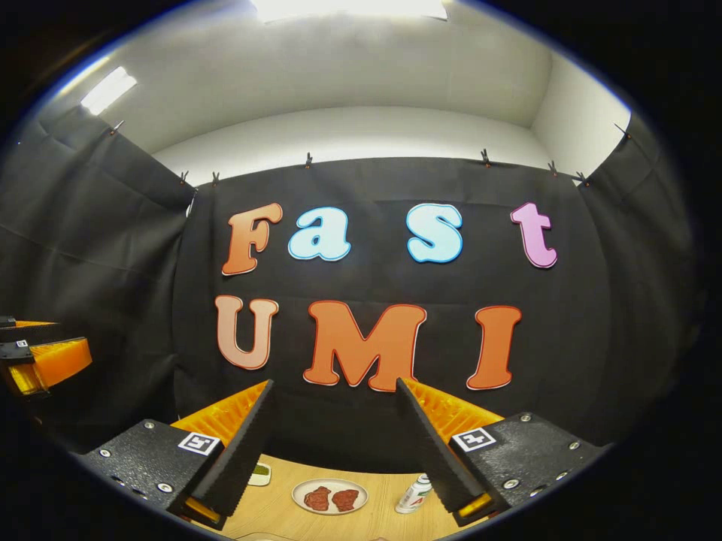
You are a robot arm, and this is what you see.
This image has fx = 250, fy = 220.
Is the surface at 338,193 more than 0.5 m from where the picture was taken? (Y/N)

Y

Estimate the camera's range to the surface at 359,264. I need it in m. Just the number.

0.769

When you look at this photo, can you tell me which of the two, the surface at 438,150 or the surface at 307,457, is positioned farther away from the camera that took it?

surface at 438,150

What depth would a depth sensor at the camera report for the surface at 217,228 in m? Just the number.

0.902

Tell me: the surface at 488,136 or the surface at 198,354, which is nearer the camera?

surface at 198,354

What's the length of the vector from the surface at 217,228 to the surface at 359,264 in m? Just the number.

0.657

